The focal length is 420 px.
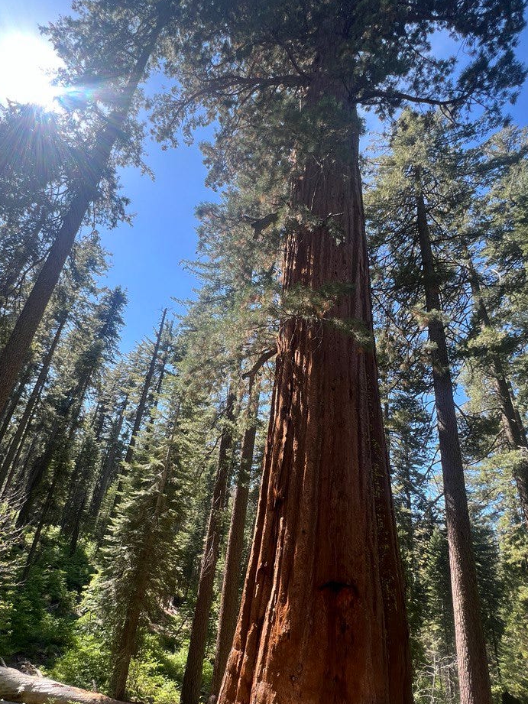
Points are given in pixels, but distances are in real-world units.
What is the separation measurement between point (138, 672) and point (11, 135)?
1666 centimetres

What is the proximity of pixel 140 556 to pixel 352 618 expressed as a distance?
9.94 meters

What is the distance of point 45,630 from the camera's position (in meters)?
15.0

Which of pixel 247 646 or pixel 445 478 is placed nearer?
pixel 247 646

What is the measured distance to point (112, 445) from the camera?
32072mm

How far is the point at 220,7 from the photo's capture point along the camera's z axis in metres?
8.89

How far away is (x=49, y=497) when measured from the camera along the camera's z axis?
2230cm

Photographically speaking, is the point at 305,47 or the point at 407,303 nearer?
the point at 305,47

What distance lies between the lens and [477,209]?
11792 mm

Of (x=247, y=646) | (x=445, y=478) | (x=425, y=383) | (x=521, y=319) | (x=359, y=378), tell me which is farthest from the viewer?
(x=521, y=319)

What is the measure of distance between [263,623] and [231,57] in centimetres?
1072

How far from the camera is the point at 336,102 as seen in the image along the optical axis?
718 cm

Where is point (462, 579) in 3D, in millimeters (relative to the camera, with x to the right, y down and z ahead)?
(3900, 4517, 8182)

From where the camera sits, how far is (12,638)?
13817 millimetres

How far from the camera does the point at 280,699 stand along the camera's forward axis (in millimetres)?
3992

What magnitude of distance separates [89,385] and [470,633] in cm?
2612

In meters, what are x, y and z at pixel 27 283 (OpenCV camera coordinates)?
(-7.15, -1.99, 12.42)

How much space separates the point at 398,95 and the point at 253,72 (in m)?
3.35

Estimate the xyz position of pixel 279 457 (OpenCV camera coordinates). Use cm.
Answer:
(19, 142, 547)

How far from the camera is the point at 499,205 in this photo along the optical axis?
13704mm

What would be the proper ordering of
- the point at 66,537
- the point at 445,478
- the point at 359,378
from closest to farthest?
the point at 359,378
the point at 445,478
the point at 66,537

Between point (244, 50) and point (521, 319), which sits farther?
point (521, 319)

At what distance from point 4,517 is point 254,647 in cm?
793
